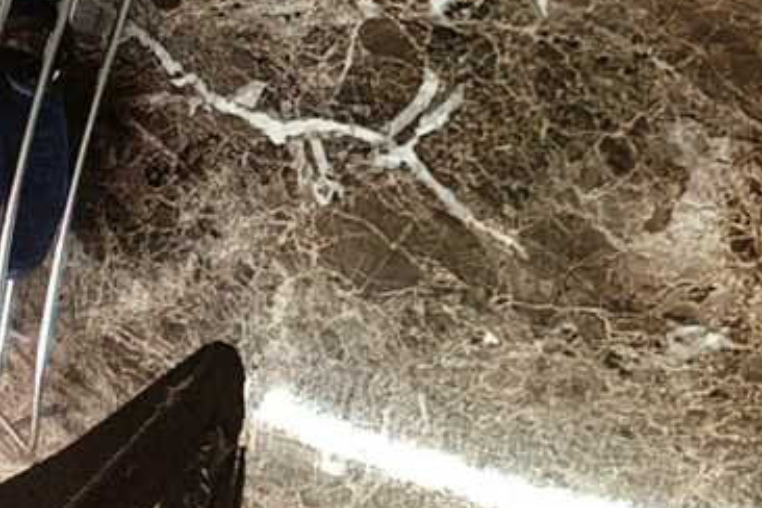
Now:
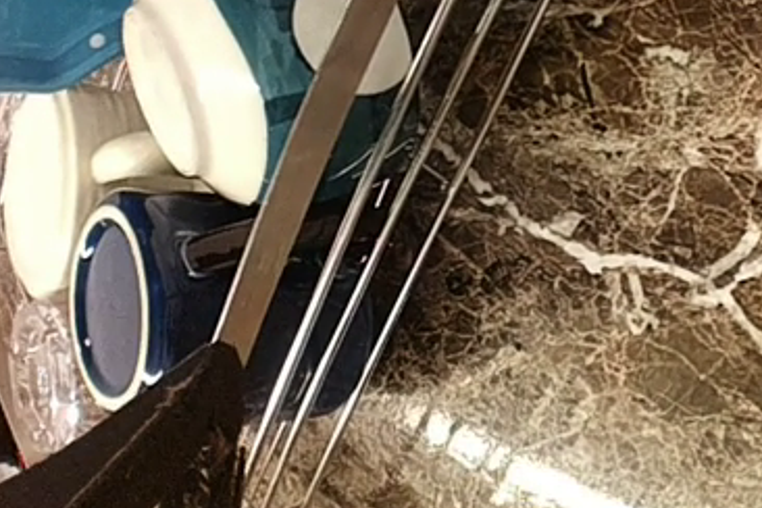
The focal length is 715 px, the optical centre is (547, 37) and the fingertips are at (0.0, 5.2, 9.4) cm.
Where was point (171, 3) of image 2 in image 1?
out of view
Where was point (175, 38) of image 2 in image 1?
out of view
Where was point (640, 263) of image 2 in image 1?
[321, 127]
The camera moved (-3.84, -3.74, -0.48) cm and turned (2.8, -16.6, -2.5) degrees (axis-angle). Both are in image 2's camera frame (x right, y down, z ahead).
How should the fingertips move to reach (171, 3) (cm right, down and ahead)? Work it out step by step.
Same point in image 1: out of view, so can't triangulate
Depth by eye: about 18.3 cm
Right of the camera: about -10.6 cm
Down from the camera: about -1.0 cm
From the fingertips = (right, down, depth) - fingertips = (-10.6, -1.0, 18.3) - (0.0, 5.2, 9.4) = (-10.6, -6.2, 8.9) cm
Between the fingers? no
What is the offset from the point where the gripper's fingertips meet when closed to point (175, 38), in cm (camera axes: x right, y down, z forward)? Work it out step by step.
Same point in image 1: out of view, so can't triangulate
Depth by eye: about 18.0 cm
Right of the camera: about -10.3 cm
Down from the camera: about 0.0 cm
From the fingertips = (right, down, depth) - fingertips = (-10.3, 0.0, 18.0) - (0.0, 5.2, 9.4) = (-10.3, -5.2, 8.6) cm
Between the fingers? no
